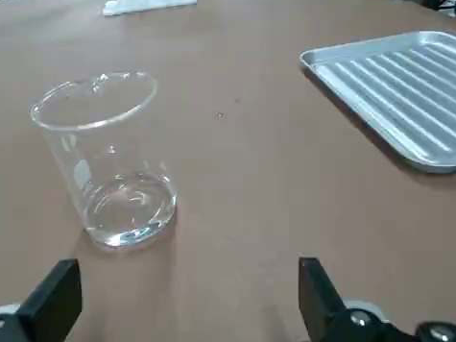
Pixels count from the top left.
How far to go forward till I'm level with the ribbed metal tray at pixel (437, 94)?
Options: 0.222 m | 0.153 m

0.222 m

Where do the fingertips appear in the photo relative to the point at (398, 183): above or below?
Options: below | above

below

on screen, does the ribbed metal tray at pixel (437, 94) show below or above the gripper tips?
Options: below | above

above

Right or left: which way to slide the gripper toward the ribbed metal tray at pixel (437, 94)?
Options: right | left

right

